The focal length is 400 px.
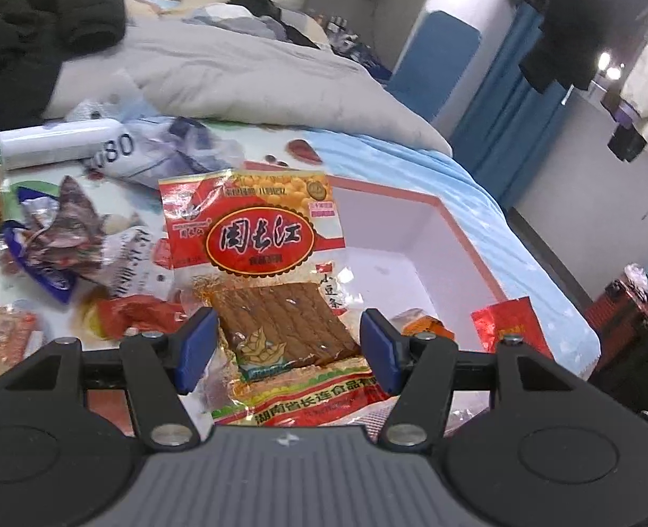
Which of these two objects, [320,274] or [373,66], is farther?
[373,66]

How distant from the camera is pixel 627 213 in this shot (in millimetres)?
1701

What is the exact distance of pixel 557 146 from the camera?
2028 mm

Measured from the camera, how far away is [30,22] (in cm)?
50.2

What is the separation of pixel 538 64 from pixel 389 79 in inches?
35.32

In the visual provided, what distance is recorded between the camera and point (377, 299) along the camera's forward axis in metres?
0.56

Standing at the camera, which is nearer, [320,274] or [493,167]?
[320,274]

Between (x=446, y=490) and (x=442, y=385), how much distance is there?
0.03 metres

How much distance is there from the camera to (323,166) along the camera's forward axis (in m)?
0.77

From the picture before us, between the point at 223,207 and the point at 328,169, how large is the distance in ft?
2.03

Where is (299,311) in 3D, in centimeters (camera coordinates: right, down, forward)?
(-1.0, 2.0, 16.3)

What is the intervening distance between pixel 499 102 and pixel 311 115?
6.248ft

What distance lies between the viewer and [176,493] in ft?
0.15

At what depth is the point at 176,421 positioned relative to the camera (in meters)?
0.06

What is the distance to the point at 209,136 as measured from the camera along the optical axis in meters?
0.55

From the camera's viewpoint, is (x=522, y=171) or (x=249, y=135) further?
(x=522, y=171)

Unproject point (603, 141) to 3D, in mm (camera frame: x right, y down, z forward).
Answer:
(1599, -628, 1748)
